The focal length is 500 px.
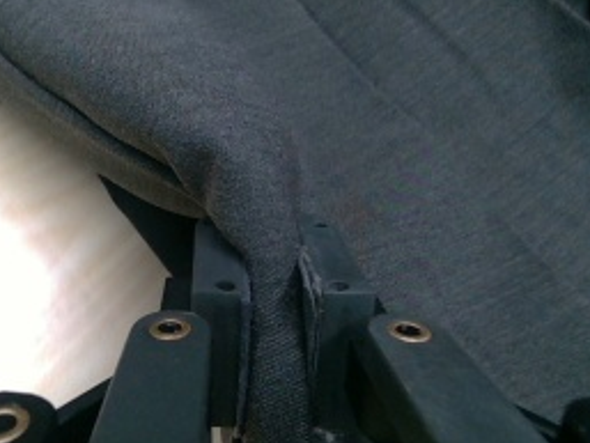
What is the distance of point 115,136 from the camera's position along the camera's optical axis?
0.113 metres

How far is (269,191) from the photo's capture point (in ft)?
0.320

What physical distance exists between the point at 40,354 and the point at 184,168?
84mm

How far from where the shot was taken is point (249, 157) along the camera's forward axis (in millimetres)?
99

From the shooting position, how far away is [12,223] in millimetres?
157

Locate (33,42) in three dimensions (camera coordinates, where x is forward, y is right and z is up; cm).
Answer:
(11.4, -6.4, 4.4)

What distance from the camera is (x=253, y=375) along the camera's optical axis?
85mm

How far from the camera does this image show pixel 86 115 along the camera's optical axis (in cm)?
11.6

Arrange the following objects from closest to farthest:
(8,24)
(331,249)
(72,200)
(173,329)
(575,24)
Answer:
(173,329), (331,249), (8,24), (72,200), (575,24)

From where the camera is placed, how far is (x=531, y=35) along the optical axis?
0.650ft

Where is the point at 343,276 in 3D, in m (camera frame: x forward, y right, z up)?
(0.086, 0.008, -0.009)

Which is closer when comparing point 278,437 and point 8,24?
point 278,437

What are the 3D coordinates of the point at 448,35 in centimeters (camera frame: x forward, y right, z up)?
(19.1, 5.5, 6.7)

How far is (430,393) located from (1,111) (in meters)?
0.186

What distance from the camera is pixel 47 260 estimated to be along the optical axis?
0.505 ft

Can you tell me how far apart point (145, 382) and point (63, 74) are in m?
0.082

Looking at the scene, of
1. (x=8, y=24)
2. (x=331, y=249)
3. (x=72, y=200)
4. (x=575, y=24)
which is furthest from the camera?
(x=575, y=24)

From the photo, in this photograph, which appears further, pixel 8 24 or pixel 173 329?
pixel 8 24

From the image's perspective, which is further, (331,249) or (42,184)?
(42,184)

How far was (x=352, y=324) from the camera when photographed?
0.270 feet

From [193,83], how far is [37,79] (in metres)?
0.044

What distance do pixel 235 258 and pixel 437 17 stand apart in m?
0.144
